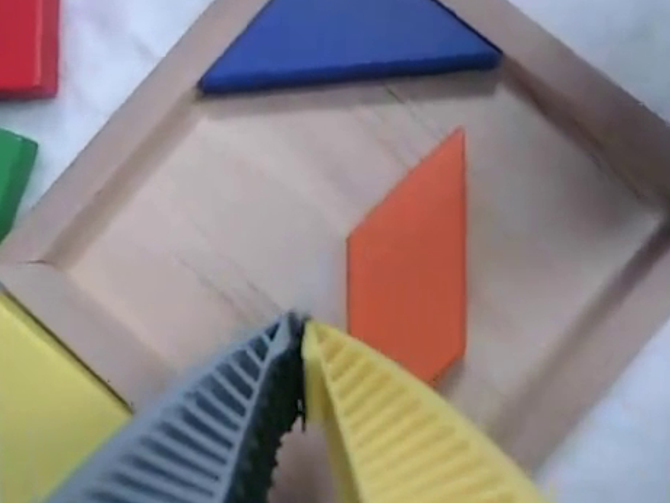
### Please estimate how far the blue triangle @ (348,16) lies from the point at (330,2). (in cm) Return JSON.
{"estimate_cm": 0.5}

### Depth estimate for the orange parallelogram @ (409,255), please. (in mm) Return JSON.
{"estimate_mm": 149}

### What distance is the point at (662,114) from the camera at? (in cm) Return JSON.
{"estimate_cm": 14.9}

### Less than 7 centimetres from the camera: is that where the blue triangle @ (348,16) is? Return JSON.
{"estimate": false}

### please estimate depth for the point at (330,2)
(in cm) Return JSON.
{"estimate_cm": 14.8}

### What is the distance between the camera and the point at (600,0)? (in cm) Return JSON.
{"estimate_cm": 15.1}

